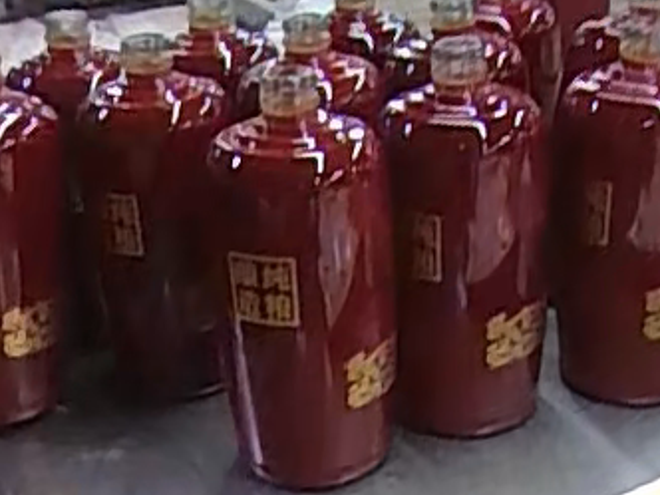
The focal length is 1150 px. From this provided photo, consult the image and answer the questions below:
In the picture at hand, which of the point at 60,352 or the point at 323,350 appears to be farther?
the point at 60,352

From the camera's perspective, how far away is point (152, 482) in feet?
1.894

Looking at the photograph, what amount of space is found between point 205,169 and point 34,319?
5.18 inches

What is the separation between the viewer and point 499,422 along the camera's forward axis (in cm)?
59.2

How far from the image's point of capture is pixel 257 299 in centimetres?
50.9

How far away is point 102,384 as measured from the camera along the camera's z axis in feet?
2.442

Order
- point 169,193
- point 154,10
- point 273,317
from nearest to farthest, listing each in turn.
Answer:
point 273,317 → point 169,193 → point 154,10

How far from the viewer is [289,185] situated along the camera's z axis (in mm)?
523

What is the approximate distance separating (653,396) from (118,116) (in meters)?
0.324

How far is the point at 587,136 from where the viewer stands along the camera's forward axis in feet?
1.852

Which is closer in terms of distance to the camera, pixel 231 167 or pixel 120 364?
pixel 231 167

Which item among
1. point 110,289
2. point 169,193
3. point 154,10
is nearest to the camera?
point 169,193

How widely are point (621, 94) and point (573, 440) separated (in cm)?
17.5

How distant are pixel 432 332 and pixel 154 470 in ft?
0.516

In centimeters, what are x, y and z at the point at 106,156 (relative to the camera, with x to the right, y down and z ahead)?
(-11.2, -4.6, 58.2)

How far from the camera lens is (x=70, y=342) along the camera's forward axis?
72.0cm

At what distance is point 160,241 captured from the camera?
0.614 metres

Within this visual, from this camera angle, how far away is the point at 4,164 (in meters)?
0.599

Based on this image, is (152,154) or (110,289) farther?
(110,289)

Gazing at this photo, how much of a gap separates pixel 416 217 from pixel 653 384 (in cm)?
17.1

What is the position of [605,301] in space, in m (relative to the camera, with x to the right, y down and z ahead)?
(0.145, 0.028, 0.604)

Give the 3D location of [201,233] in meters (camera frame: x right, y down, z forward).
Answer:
(-0.066, -0.007, 0.593)

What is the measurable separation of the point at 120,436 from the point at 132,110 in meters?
0.172
